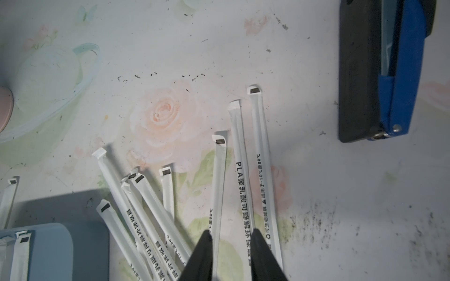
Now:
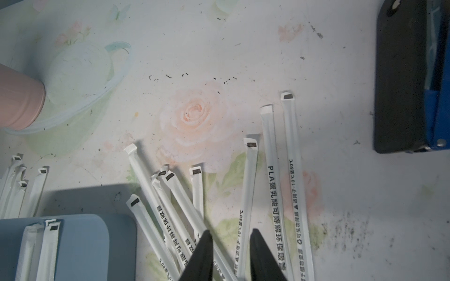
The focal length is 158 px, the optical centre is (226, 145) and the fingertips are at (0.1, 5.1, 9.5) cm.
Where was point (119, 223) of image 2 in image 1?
[87, 231]
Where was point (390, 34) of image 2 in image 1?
[349, 21]
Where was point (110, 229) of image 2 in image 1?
[76, 238]
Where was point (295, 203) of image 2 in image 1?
[263, 197]
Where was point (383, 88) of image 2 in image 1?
[344, 77]
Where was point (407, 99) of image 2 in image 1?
[364, 86]
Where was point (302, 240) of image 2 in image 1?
[270, 235]
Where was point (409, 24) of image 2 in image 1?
[364, 10]
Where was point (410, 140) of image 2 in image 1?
[367, 127]
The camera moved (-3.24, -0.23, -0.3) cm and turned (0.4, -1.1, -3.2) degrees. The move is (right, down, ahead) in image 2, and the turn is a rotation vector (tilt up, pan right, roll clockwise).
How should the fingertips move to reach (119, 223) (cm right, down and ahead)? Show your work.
Same point in image 1: (87, 231)
Lens distortion: small
Corrected for the turn = (87, 231) rotated by (-0.4, 1.1, 3.2) degrees = (87, 223)
Parallax in x = 87 - 119 = -32 px
Pixels from centre = 87 - 226 = -139 px
Depth = (focal length * move right - pixels from centre * move ahead) / parallax = (158 * (-3.24) - (-139) * (-0.3)) / (-32) = (-511.92 - 41.7) / (-32) = -553.62 / (-32) = 17.3 cm
Right of the camera ~ -11.8 cm
Down from the camera ~ 8.0 cm
From the fingertips = (right, down, depth) - fingertips = (-11.8, 8.0, 17.3) - (0.1, 5.1, 9.5) = (-11.9, 2.9, 7.8) cm
If I closed now, would that point be between the fingertips? no
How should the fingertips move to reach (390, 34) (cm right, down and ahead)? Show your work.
Same point in image 1: (349, 21)
Lens distortion: small
Corrected for the turn = (349, 21) rotated by (-0.4, 1.1, 3.2) degrees = (360, 28)
Parallax in x = 360 - 390 = -30 px
Pixels from centre = 360 - 226 = 134 px
Depth = (focal length * move right - pixels from centre * move ahead) / parallax = (158 * (-3.24) - 134 * (-0.3)) / (-30) = (-511.92 - (-40.2)) / (-30) = -471.72 / (-30) = 15.7 cm
Right of the camera ~ 16.2 cm
Down from the camera ~ -10.4 cm
From the fingertips = (right, down, depth) - fingertips = (16.2, -10.4, 15.7) - (0.1, 5.1, 9.5) = (16.1, -15.5, 6.2) cm
If I closed now, would that point be between the fingertips? no
